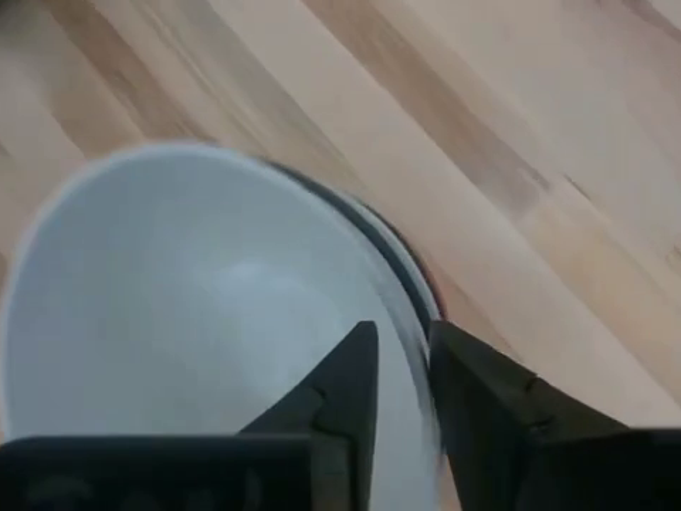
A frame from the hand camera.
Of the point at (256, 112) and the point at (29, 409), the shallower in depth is the point at (29, 409).
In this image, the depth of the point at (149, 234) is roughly one hundred sixty-six millimetres.
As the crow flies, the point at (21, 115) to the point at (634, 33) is three hundred ninety-six millimetres.
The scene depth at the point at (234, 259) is one hundred seventy-nine millimetres.
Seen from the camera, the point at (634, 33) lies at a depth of two hundred thirty-eight millimetres.
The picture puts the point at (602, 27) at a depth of two hundred forty-two millimetres.
